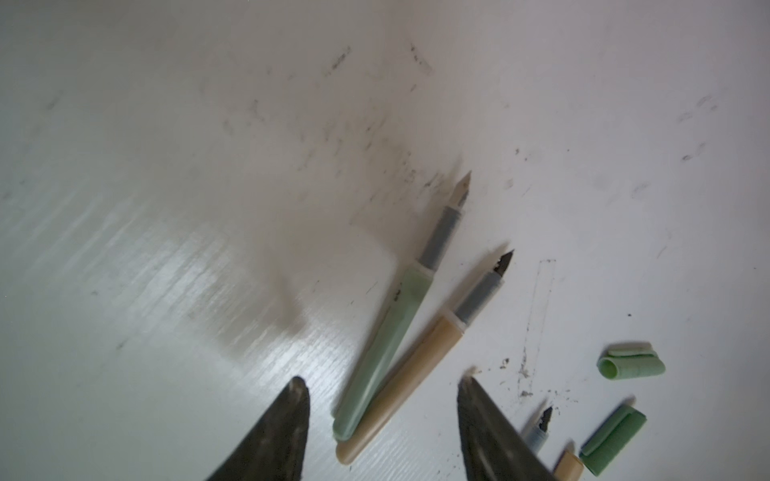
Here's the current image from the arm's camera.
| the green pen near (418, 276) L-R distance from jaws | right: 1.5 cm |
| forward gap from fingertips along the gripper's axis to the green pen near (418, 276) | 3.7 cm |
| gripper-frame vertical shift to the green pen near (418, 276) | up: 2.1 cm |
